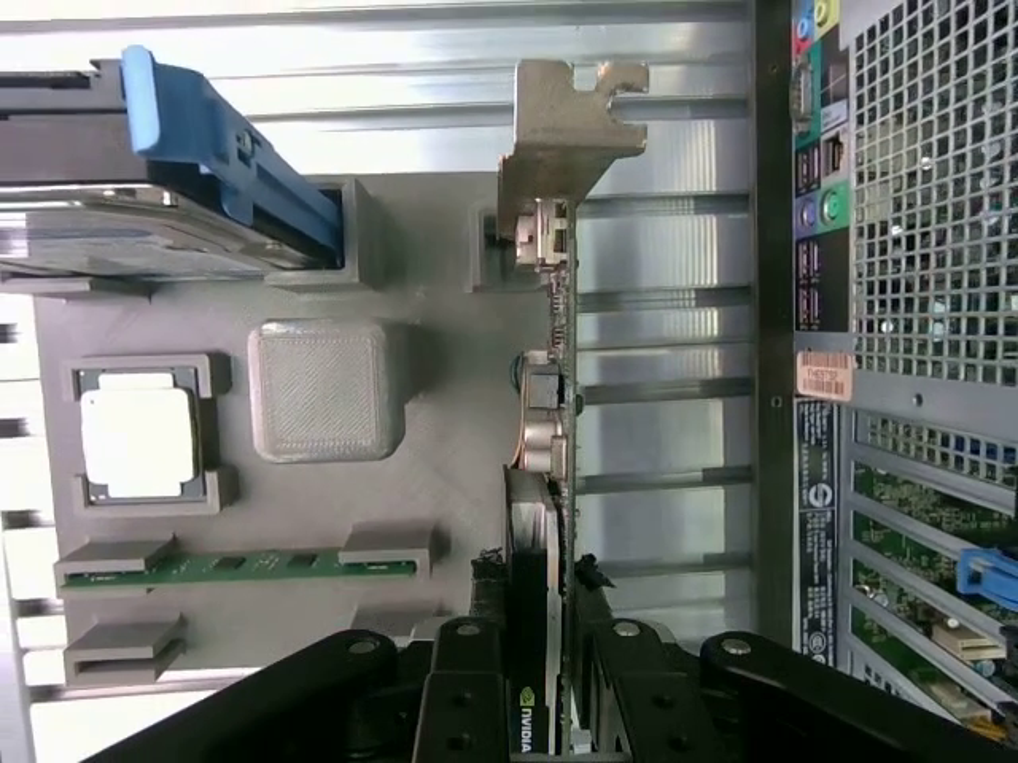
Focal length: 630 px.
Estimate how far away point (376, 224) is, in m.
0.25
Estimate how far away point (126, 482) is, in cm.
24.7
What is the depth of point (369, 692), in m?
0.10
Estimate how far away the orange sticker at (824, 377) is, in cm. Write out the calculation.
Physical size ≈ 1.7 cm
Opposite edges: (824, 397), (826, 353)
Size in the image = √((826 - 824)² + (397 - 353)²) = 44 px
Distance from the camera = focal length · physical size / size in the image = 630 · 1.7 / 44 = 24.3 cm
